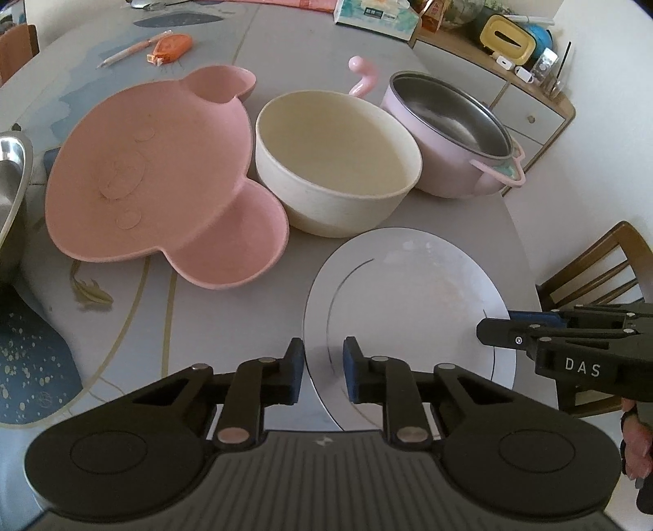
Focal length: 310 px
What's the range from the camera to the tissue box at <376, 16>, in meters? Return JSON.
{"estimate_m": 0.436}
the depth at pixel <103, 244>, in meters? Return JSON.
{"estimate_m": 0.148}
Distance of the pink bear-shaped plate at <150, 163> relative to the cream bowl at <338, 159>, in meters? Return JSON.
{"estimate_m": 0.148}
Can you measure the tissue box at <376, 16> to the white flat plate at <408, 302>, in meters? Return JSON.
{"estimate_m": 0.574}
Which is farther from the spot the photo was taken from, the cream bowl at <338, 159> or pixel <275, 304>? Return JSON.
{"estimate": "cream bowl at <338, 159>"}
